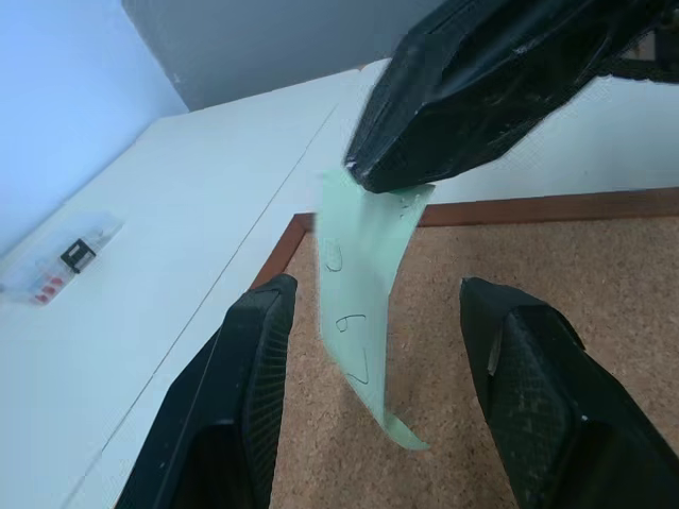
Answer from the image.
Given point column 618, row 36 and point column 647, row 209, the farther one from the lens is point column 647, row 209.
Seen from the camera, point column 492, row 251 lies at a depth of 20.8 cm.
Measured from the camera, the closer of point column 218, row 286 and point column 572, row 81 is point column 572, row 81.
The scene depth at point column 315, row 143 is 41.7 cm.
Looking through the camera, point column 1, row 331 is about 37.1 cm away.
From point column 618, row 36 to point column 572, row 81 it is 1.1 cm.
